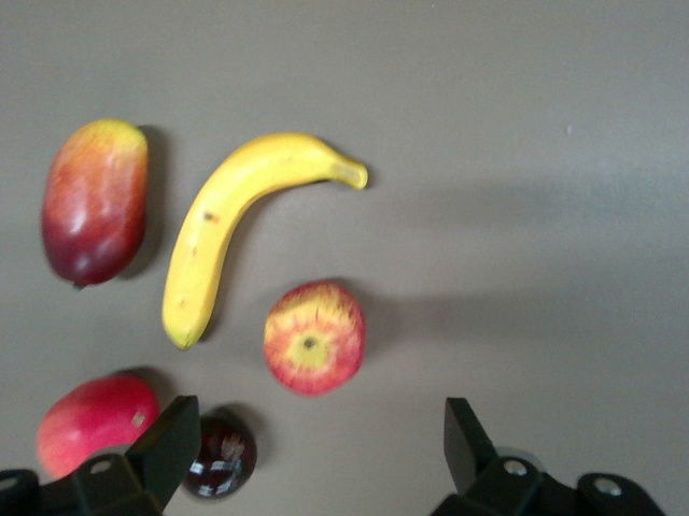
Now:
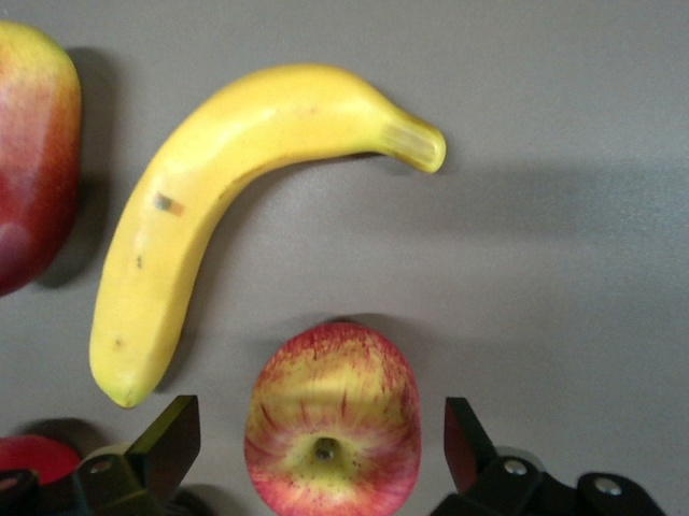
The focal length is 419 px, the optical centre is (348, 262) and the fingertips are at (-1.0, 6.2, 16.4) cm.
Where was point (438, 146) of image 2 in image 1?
[362, 174]
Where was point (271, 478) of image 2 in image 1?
[281, 361]
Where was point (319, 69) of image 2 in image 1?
[291, 135]
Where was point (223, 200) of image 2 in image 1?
[240, 213]
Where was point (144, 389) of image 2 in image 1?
[196, 334]
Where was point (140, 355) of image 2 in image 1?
[195, 310]
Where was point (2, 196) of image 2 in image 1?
[112, 220]
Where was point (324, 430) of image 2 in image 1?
[307, 331]
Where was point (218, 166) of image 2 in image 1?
[237, 193]
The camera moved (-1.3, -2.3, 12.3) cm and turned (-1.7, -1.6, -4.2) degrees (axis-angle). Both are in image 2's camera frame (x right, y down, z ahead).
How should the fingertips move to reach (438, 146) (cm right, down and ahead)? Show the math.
Match in image 1: (362, 174)
Lens distortion: small
With the camera's turn undone = (362, 174) rotated by (1.7, 1.6, 4.2) degrees = (381, 163)
Shift in x = 381 - 438 = -57 px
Pixels from centre = 381 - 348 = 33 px
Depth = (focal length * move right - pixels from centre * move ahead) / shift = (419 * (-1.3) - 33 * 12.3) / (-57) = (-544.7 - 405.9) / (-57) = -950.6 / (-57) = 16.7 cm
Right of the camera = (x - centre x) * depth / focal length = (438 - 348) * 16.7 / 419 = 3.6 cm
Down from the camera = (y - centre y) * depth / focal length = (146 - 262) * 16.7 / 419 = -4.6 cm
From the fingertips = (right, down, depth) - fingertips = (3.6, -4.6, 16.7) - (-1.0, 6.2, 16.4) = (4.6, -10.8, 0.3) cm
Would closing now pinch that exact spot? no
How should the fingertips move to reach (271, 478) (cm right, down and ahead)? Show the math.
Match in image 1: (281, 361)
Lens distortion: small
With the camera's turn undone = (281, 361) rotated by (1.7, 1.6, 4.2) degrees = (287, 343)
Shift in y = 343 - 478 = -135 px
Pixels from centre = 343 - 262 = 81 px
Depth = (focal length * move down - pixels from centre * move ahead) / shift = (419 * (-2.3) - 81 * 12.3) / (-135) = (-963.7 - 996.3) / (-135) = -1960 / (-135) = 14.5 cm
Right of the camera = (x - centre x) * depth / focal length = (271 - 348) * 14.5 / 419 = -2.7 cm
Down from the camera = (y - centre y) * depth / focal length = (478 - 262) * 14.5 / 419 = 7.5 cm
From the fingertips = (right, down, depth) - fingertips = (-2.7, 7.5, 14.5) - (-1.0, 6.2, 16.4) = (-1.7, 1.3, -1.9) cm
Would closing now pinch that exact spot? maybe
